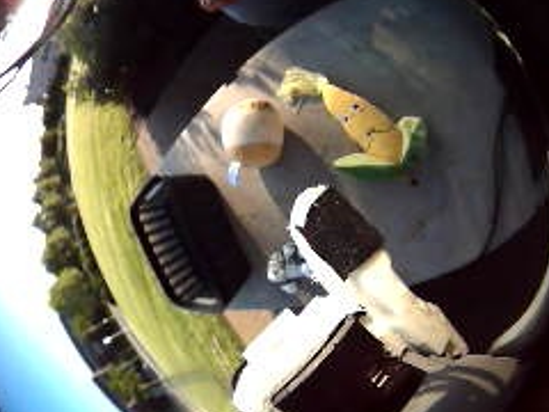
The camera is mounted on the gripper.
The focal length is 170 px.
Now determine: the spot at <328, 111> or the spot at <181, 252>, which is farther from the camera?
Answer: spot at <181, 252>
What's the distance to the spot at <172, 90> from the camera position? In m, please. Number only.
Answer: 1.067
Length of the straight line joining the spot at <172, 90> and the spot at <328, 111>? In m, please. Number only.
Answer: 1.378
